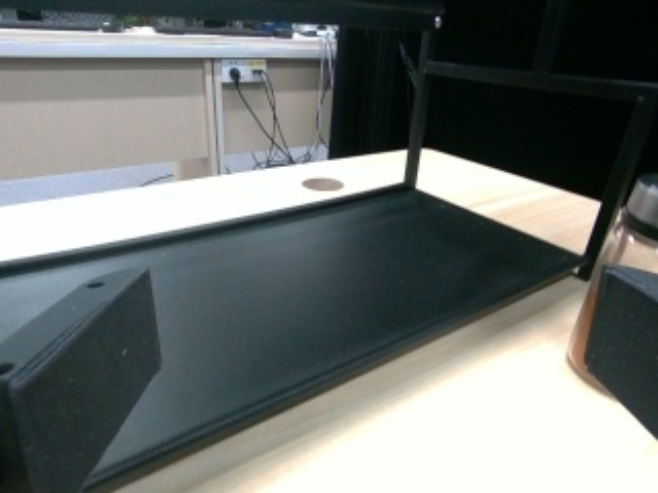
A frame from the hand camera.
Question: Point to the black two-tier shelf rack, then give the depth in centimeters.
Answer: 270,298, 26.6 centimeters

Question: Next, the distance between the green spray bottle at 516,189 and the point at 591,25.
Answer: I can't tell, because I don't see any green spray bottle.

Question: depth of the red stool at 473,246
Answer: I don't see a red stool.

